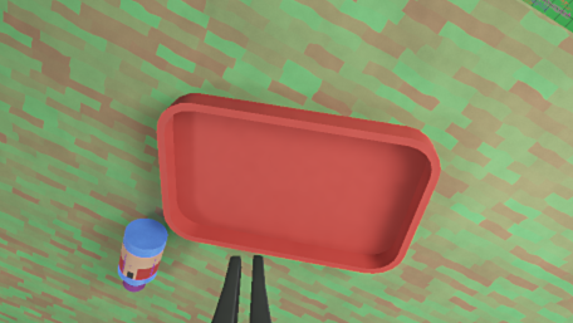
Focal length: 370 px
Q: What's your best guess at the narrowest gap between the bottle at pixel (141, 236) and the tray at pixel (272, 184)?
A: 2.2 centimetres
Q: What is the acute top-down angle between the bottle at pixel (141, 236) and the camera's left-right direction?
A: 68 degrees
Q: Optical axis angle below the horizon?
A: 58 degrees
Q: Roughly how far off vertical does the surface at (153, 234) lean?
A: 0 degrees
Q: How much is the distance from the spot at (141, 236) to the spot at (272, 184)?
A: 17.1 centimetres
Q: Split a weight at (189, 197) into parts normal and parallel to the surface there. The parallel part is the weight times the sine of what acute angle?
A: 0 degrees
